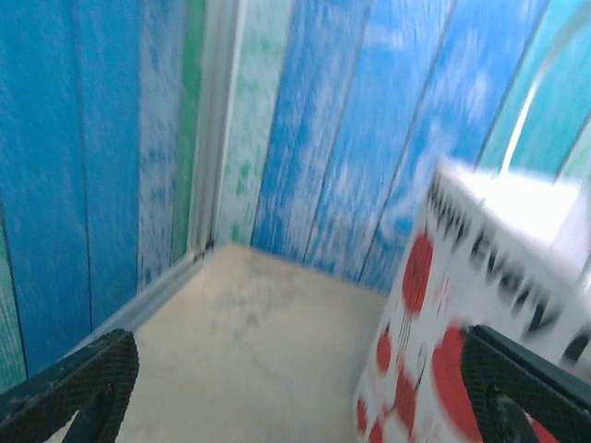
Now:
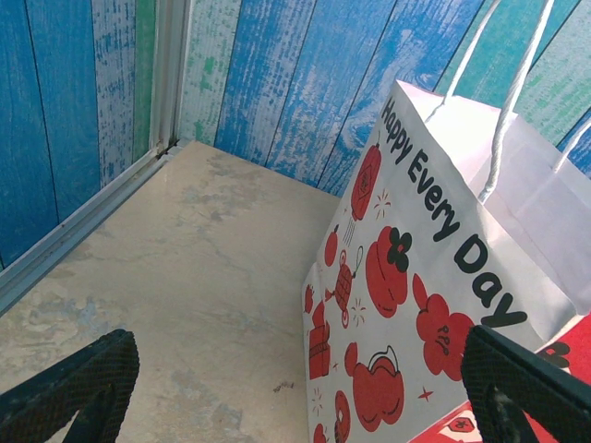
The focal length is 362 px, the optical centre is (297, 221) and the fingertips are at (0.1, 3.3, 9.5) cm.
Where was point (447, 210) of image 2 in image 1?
[535, 296]
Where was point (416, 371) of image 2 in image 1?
out of view
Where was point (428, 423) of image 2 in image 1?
out of view
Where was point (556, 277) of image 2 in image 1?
out of view
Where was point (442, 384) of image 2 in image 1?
out of view
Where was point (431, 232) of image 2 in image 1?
[517, 325]
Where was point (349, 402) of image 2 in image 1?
out of view
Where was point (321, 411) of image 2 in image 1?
out of view
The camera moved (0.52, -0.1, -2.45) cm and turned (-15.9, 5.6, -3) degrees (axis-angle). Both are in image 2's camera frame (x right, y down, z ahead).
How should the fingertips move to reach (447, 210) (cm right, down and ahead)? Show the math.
Same point in image 1: (535, 296)
Lens distortion: small
With the camera's turn undone = (535, 296) rotated by (15.9, -5.6, 3) degrees = (481, 204)
Shift in x = 481 - 447 = 34 px
Pixels from centre = 481 - 297 = 184 px
Depth = (focal length * move right - pixels from centre * move ahead) / shift = (362 * 0.52 - 184 * (-2.45)) / 34 = (188.24 - (-450.8)) / 34 = 639.04 / 34 = 18.8 cm
Right of the camera = (x - centre x) * depth / focal length = (447 - 297) * 18.8 / 362 = 7.8 cm
Down from the camera = (y - centre y) * depth / focal length = (210 - 221) * 18.8 / 362 = -0.6 cm
From the fingertips = (right, down, depth) - fingertips = (7.8, -0.6, 18.8) - (0.1, 3.3, 9.5) = (7.7, -3.9, 9.3) cm
Would closing now pinch that exact spot? no
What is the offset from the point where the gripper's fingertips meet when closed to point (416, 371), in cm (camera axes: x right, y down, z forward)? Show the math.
Same point in image 1: out of view, so can't triangulate
Depth ≈ 19.1 cm
Right of the camera = (x - centre x) * depth / focal length = (416 - 297) * 19.1 / 362 = 6.3 cm
Down from the camera = (y - centre y) * depth / focal length = (371 - 221) * 19.1 / 362 = 7.9 cm
From the fingertips = (right, down, depth) - fingertips = (6.3, 7.9, 19.1) - (0.1, 3.3, 9.5) = (6.2, 4.6, 9.6) cm
Would closing now pinch that exact spot? no
